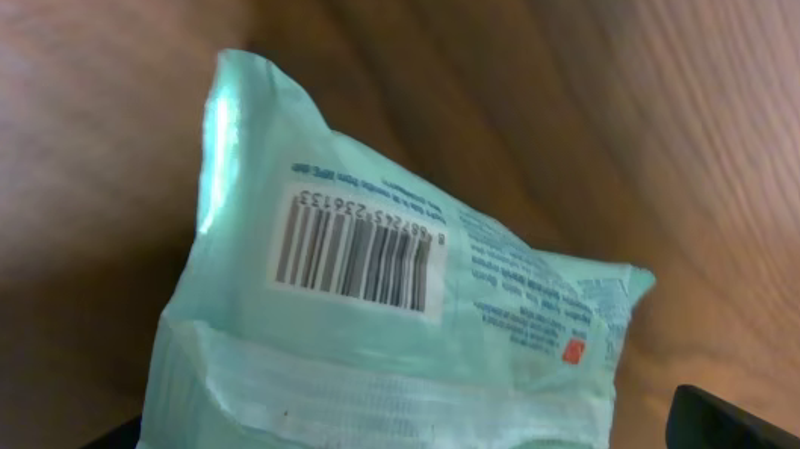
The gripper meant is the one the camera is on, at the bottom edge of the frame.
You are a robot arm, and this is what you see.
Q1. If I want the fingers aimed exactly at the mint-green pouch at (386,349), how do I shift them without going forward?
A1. Left by 0.3 centimetres; up by 2.5 centimetres

